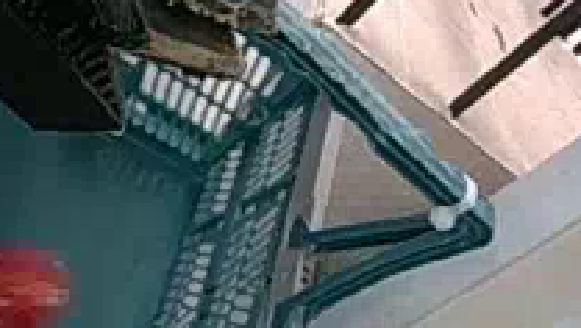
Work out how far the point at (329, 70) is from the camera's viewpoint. About 0.186 m.
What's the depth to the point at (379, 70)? About 1.022 m.
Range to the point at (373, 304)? About 0.287 m.
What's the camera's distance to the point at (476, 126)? About 1.148 m.
